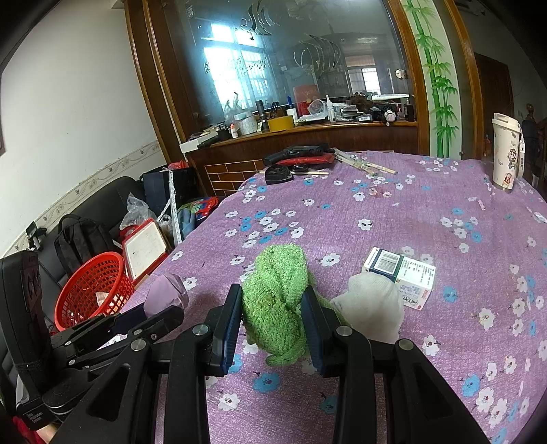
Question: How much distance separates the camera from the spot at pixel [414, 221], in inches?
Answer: About 10.5 inches.

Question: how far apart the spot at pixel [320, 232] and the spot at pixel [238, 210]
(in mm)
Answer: About 188 millimetres.

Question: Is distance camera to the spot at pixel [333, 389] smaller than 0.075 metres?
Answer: Nope.

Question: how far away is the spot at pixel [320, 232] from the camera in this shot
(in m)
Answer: About 0.303 metres.

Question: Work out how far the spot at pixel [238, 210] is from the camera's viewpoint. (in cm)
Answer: About 42.2 centimetres.

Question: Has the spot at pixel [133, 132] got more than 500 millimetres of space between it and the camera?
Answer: Yep.

